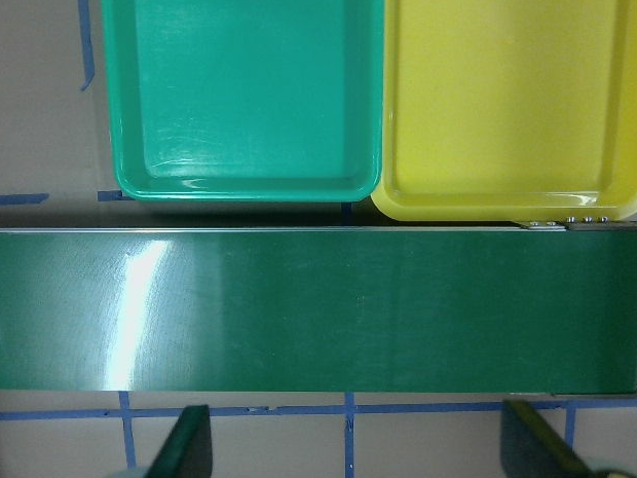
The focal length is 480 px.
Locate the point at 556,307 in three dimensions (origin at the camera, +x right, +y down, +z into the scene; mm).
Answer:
(208, 60, 418)

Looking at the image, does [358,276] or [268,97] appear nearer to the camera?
[358,276]

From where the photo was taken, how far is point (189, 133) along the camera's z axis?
46.2cm

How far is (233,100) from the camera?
45.5cm

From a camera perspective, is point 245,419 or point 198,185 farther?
point 245,419

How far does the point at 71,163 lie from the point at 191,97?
0.14 m

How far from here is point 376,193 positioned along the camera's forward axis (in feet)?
1.46

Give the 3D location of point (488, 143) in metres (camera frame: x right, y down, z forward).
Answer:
(0.163, -0.092, 0.460)

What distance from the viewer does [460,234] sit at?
0.41m

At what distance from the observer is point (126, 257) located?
42.1 cm

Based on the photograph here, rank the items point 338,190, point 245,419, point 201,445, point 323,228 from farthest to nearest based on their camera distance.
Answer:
point 245,419 → point 338,190 → point 323,228 → point 201,445

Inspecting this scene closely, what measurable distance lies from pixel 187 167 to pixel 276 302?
163mm

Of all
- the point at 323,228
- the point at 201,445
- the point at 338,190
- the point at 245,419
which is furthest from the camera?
the point at 245,419

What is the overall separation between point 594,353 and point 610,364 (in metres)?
0.02

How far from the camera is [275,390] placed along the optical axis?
43.9cm

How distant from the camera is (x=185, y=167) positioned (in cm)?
46.9

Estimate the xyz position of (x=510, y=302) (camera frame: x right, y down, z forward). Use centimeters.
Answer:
(16.8, 5.6, 41.8)

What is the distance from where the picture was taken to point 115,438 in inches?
20.82

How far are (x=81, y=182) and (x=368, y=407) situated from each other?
0.38 meters

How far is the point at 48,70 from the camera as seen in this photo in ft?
1.50

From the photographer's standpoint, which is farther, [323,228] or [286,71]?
[286,71]

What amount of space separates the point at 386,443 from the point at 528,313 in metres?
0.22

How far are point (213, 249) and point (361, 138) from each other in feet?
0.56
